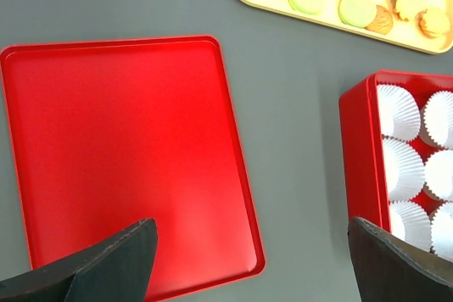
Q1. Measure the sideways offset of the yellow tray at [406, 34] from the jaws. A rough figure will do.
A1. Right: 0.20 meters

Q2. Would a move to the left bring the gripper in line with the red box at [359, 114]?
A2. No

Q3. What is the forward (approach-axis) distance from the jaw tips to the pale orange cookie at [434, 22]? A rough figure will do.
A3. 0.34 meters

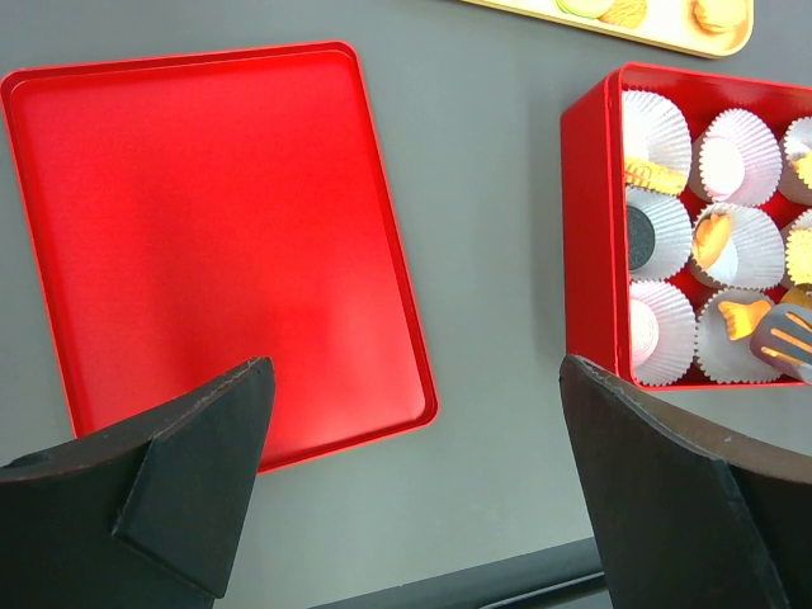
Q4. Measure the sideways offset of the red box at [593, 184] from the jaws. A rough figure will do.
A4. Right: 0.11 meters

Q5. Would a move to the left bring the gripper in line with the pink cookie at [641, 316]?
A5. No

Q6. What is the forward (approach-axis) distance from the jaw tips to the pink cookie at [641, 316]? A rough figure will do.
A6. 0.14 meters

